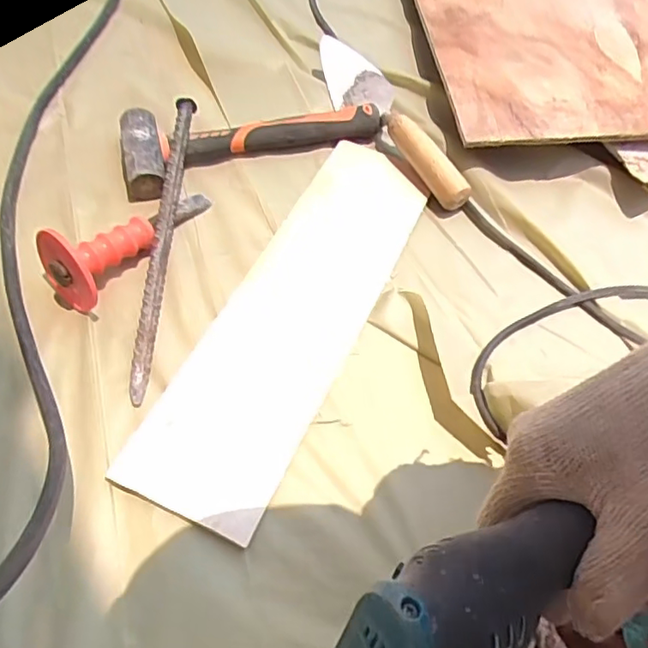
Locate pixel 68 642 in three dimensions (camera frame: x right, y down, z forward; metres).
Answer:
(-0.173, 0.216, 0.396)

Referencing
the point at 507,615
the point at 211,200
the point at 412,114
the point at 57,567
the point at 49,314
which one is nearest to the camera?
the point at 507,615

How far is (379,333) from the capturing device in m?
0.531

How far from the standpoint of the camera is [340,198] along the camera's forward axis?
61.1cm

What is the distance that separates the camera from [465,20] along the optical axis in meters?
0.702

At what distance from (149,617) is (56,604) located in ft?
0.221

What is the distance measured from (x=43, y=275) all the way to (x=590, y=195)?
0.567 meters

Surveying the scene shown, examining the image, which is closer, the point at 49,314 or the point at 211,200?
the point at 49,314

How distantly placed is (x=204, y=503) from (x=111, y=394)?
122 millimetres

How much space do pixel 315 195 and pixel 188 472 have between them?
0.309 metres

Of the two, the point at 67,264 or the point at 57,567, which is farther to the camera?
the point at 67,264

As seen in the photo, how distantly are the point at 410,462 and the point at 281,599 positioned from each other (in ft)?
0.471

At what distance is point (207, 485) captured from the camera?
0.446 meters

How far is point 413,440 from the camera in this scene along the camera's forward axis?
0.485m

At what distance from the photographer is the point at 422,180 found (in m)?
0.606

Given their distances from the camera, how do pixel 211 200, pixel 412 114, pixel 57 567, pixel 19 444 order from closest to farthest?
pixel 57 567, pixel 19 444, pixel 211 200, pixel 412 114

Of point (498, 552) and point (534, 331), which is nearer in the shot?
point (498, 552)

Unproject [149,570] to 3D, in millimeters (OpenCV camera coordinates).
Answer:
(-124, 175, 416)

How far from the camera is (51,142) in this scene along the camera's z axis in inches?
24.06

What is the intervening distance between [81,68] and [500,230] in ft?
1.593

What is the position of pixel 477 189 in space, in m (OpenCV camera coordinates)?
(0.160, -0.140, 0.608)

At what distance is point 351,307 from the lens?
1.844 feet

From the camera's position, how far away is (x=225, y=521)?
42.8 centimetres
